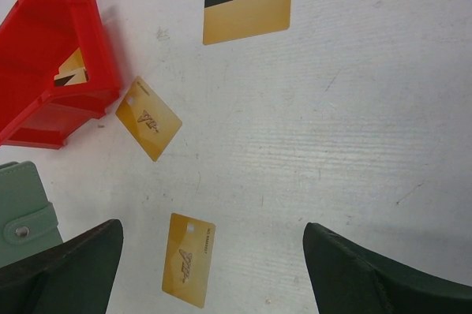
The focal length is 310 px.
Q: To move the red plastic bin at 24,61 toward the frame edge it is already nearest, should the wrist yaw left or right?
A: Right
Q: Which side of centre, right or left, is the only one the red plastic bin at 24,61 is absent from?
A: Right
